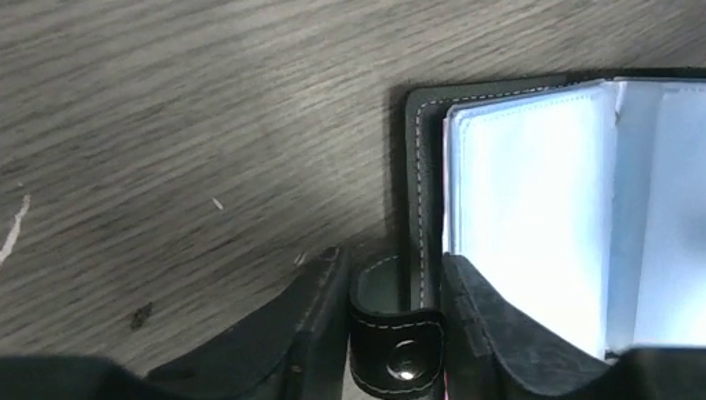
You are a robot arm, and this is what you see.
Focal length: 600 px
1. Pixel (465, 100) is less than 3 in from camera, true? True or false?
false
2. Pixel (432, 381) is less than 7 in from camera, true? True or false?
true
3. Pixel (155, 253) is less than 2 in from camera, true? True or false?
false
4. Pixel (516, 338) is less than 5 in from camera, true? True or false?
true
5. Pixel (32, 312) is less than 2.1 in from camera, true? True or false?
false
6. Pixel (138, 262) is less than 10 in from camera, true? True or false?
true
